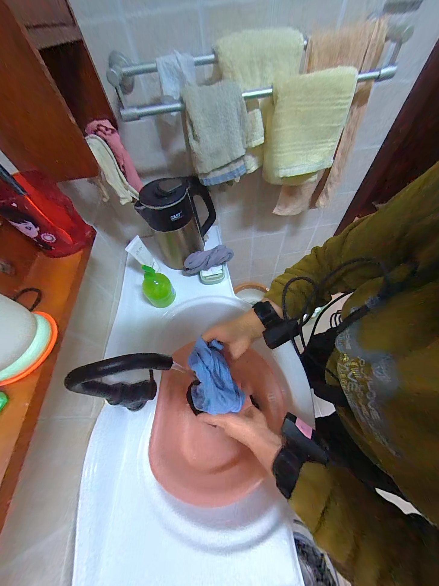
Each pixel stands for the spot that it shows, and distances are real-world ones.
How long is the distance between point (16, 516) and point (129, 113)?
2.308 ft

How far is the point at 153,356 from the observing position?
27.9 centimetres

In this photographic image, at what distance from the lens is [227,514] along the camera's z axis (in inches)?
13.91

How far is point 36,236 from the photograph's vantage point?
0.280 metres

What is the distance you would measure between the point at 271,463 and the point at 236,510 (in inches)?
6.28

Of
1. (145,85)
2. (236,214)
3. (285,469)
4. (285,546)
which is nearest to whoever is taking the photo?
(285,469)

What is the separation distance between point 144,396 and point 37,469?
17.2 cm

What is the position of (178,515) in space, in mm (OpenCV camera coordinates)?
(-78, 422, 355)

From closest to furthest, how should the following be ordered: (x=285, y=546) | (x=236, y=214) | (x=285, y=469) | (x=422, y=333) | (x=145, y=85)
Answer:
(x=422, y=333), (x=285, y=469), (x=285, y=546), (x=145, y=85), (x=236, y=214)

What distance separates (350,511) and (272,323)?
258 mm

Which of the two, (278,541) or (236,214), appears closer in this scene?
(278,541)

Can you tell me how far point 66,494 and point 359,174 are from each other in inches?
45.70

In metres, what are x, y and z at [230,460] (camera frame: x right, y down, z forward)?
(0.027, 0.406, 0.452)

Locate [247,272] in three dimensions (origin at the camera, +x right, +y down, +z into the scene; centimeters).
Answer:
(16.4, -11.8, 108.5)

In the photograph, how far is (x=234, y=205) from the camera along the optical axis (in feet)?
2.281

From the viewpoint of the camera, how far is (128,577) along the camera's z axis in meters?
0.310

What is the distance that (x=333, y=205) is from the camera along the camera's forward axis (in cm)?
77.6

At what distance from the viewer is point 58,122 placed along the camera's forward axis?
0.933ft

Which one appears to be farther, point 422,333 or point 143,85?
point 143,85

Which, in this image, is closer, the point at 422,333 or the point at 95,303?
the point at 422,333

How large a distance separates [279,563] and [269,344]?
13.90 inches

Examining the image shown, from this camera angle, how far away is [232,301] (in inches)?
23.55

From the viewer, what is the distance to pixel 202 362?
1.128 feet
